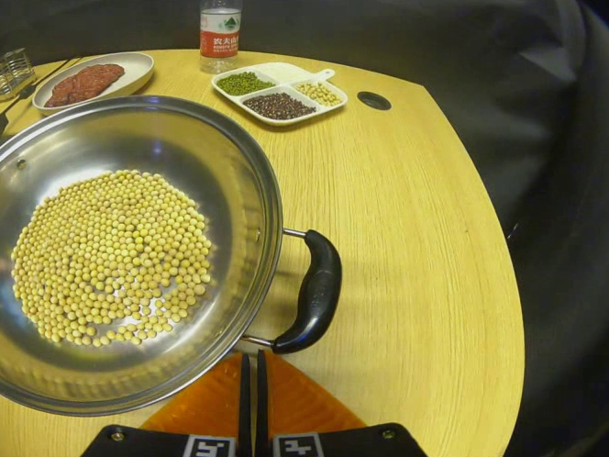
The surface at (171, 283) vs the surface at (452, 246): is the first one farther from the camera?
No
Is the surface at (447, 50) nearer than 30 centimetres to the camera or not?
No
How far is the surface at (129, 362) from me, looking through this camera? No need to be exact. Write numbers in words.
Fourteen centimetres
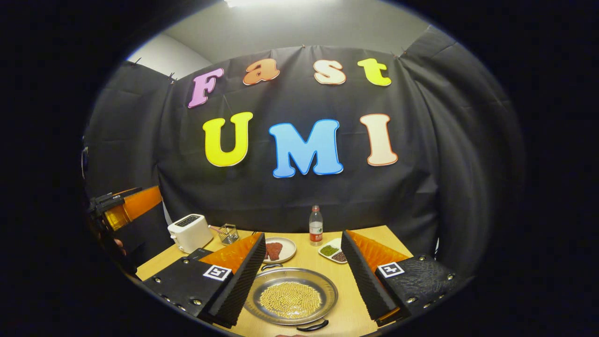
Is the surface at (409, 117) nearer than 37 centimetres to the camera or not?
No
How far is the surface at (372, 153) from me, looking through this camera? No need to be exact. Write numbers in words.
Sixty-seven centimetres
